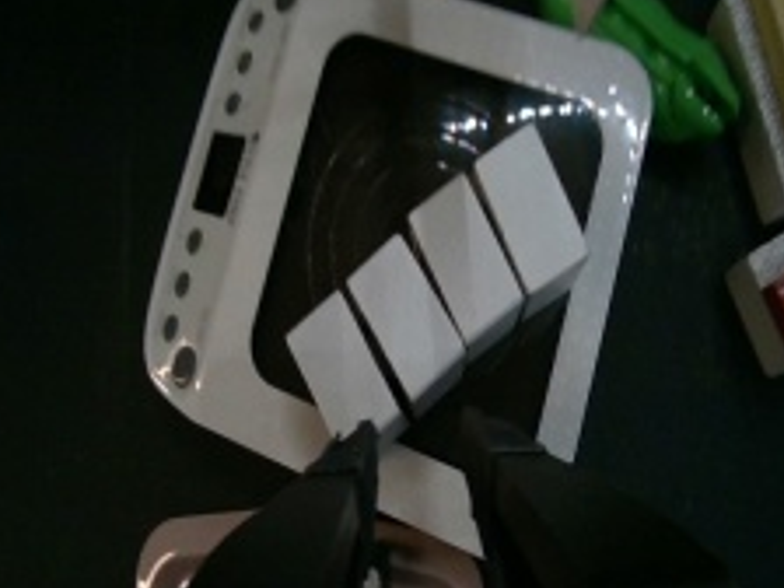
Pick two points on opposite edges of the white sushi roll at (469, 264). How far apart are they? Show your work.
True size ~ 2.2 cm
Edges: (436, 280), (502, 249)
Size in the image = sqrt((502 - 436)**2 + (280 - 249)**2) = 73 px
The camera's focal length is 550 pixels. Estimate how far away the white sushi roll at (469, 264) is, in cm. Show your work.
Depth = focal length * true size / size in the image = 550 * 2.2 / 73 = 16.6 cm
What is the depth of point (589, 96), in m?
0.20
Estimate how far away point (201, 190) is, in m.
0.23
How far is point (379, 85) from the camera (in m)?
0.22
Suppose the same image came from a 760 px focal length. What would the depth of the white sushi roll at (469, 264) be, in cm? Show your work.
Depth = focal length * true size / size in the image = 760 * 2.2 / 73 = 22.9 cm
